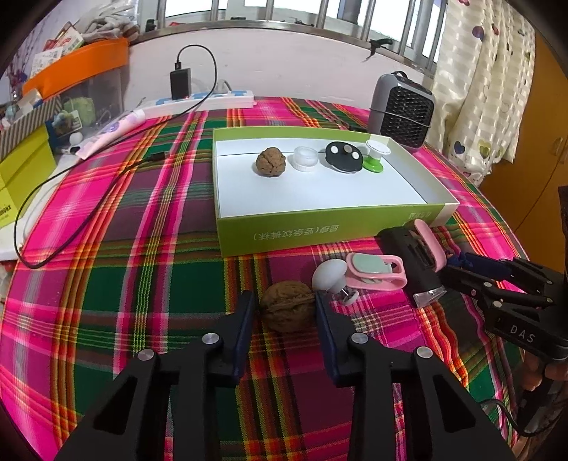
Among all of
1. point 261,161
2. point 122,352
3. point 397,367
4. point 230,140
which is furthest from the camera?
point 230,140

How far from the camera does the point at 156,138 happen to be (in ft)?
0.859

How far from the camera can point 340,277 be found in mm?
123

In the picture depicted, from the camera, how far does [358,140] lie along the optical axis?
0.827 ft

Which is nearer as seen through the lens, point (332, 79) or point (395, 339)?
point (395, 339)

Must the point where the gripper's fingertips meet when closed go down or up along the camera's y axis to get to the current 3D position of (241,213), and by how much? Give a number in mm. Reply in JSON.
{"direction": "up", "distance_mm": 57}

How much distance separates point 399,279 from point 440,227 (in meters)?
0.131

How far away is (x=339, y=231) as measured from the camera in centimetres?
14.9

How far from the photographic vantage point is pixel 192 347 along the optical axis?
0.070m

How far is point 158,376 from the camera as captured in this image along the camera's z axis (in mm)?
56

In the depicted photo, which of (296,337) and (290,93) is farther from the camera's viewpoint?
(290,93)

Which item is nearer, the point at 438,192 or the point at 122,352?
the point at 122,352

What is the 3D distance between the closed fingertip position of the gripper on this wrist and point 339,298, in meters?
0.036

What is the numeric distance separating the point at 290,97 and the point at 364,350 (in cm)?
62.3

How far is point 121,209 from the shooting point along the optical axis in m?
0.163

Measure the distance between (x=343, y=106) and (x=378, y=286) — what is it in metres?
0.545

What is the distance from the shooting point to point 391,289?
0.140 meters

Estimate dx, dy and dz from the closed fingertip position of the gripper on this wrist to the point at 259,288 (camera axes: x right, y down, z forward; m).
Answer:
(-0.015, -0.005, 0.004)

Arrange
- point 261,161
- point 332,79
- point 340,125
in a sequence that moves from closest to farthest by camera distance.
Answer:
point 261,161 → point 340,125 → point 332,79

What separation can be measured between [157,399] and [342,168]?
0.245 metres

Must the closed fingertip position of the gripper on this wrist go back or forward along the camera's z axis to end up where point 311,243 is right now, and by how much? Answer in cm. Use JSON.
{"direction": "forward", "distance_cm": 2.2}

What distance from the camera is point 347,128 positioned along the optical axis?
356mm

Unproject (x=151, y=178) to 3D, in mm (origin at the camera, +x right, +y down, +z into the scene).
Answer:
(-142, -66, 195)

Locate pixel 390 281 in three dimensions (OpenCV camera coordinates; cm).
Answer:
(7.1, 2.7, 13.2)

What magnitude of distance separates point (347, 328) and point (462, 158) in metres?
0.849

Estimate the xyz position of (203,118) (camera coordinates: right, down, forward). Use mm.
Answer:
(-141, -214, 320)

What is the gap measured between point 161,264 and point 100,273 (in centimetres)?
5.5
